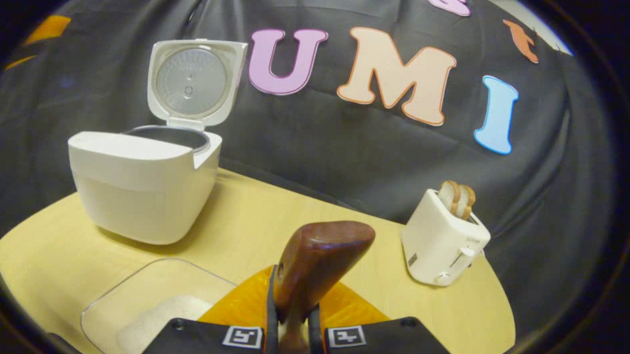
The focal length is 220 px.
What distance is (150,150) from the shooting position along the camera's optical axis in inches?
7.67

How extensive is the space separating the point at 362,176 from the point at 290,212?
0.301m

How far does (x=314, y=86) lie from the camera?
62.2cm

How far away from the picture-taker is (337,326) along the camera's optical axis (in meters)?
0.074

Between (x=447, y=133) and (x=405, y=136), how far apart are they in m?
0.149

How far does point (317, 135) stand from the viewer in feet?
2.222

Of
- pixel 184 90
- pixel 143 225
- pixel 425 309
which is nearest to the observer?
pixel 143 225

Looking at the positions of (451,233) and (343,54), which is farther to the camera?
(343,54)

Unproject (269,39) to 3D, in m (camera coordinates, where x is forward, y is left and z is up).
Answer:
(0.571, 0.139, 0.532)

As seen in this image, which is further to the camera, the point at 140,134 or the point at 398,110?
the point at 398,110

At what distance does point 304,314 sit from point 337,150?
2.071 feet

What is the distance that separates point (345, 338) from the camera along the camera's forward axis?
0.060 metres

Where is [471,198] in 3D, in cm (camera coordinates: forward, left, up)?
(38.6, -35.8, -5.1)

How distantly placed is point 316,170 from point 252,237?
15.38 inches

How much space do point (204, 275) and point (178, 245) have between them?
84mm

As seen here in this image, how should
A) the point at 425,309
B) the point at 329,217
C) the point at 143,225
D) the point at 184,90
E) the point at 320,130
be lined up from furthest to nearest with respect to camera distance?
the point at 320,130, the point at 329,217, the point at 184,90, the point at 425,309, the point at 143,225

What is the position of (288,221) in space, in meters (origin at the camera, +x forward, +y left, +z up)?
(0.480, 0.061, -0.116)

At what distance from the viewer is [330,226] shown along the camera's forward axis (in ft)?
0.253

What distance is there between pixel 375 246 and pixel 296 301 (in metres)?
0.441

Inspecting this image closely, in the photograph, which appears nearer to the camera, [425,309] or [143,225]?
[143,225]

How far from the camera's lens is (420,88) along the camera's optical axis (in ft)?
1.850

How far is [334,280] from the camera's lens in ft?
0.249

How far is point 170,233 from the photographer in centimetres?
25.6
